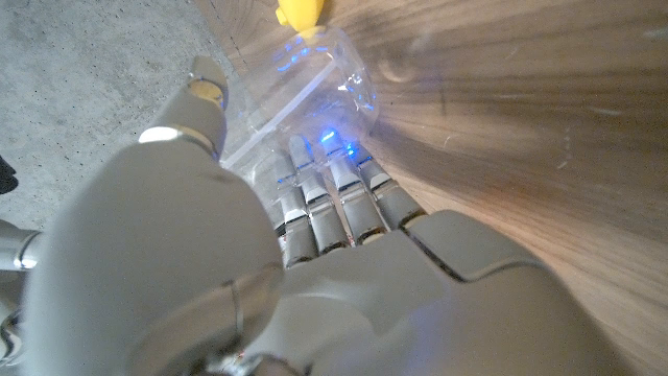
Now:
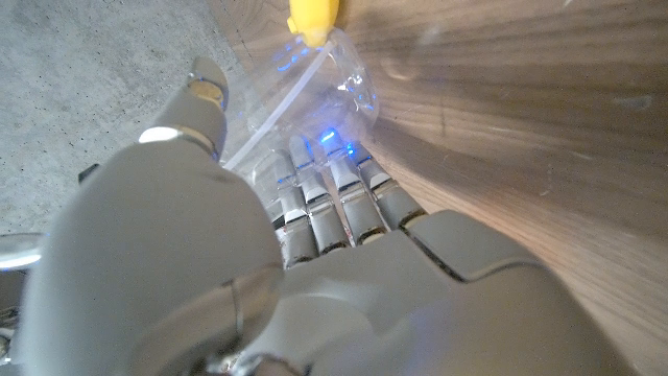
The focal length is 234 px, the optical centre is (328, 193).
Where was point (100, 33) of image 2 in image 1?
[96, 47]
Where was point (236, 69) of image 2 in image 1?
[233, 77]
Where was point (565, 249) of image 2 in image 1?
[589, 229]
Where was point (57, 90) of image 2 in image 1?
[53, 104]
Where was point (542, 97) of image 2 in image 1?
[558, 47]
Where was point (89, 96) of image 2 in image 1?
[85, 109]
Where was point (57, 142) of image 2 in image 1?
[53, 156]
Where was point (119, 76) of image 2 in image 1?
[115, 88]
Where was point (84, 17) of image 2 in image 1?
[79, 31]
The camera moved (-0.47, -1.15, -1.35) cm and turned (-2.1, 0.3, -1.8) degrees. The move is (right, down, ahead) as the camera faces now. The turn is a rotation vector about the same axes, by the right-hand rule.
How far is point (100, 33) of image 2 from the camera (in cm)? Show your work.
In image 1: (96, 47)
Lens distortion: small, but non-square pixels can throw off triangulation
Estimated depth ≈ 59.7 cm
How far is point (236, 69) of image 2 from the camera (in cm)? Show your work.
In image 1: (233, 77)
Lens distortion: small, but non-square pixels can throw off triangulation
Estimated depth ≈ 75.9 cm
